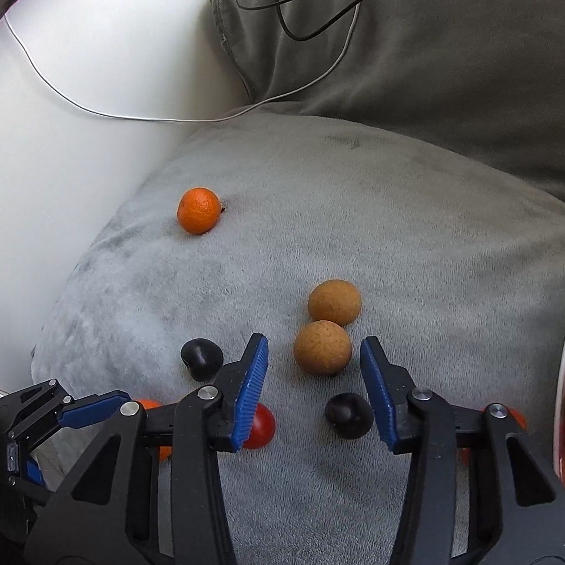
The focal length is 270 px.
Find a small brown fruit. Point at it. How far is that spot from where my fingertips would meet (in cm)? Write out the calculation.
Where the fingertips would meet: pixel (313, 348), depth ~ 12.9 cm
Small brown fruit: pixel (322, 350), depth ~ 11.2 cm
Forward = object depth - fingertip depth = 11.2 - 12.9 = -1.7 cm
Right of the fingertips ~ 0.4 cm
Down from the fingertips ~ -0.4 cm
Total distance = sqrt(forward**2 + right**2 + down**2) = sqrt((-1.7)**2 + 0.4**2 + (-0.4)**2) = 1.8 cm
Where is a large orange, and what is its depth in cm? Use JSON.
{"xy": [199, 208], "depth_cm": 18.4}
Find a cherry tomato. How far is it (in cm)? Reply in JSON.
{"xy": [262, 432], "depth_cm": 10.4}
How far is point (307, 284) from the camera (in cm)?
15.6
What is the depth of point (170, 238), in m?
0.20
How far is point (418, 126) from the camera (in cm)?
21.6
